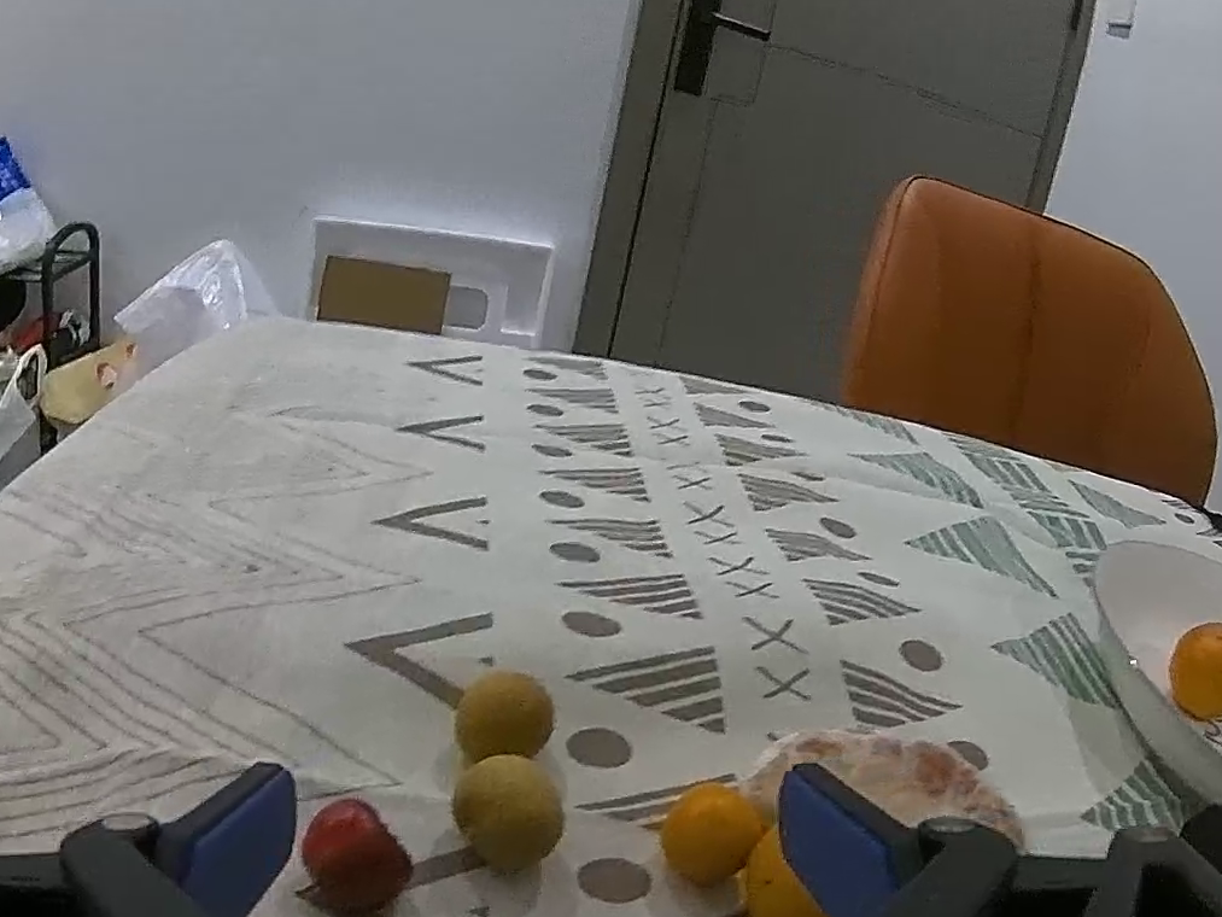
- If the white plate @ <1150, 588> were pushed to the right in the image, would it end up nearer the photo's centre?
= no
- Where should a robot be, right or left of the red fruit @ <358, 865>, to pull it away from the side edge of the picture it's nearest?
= right
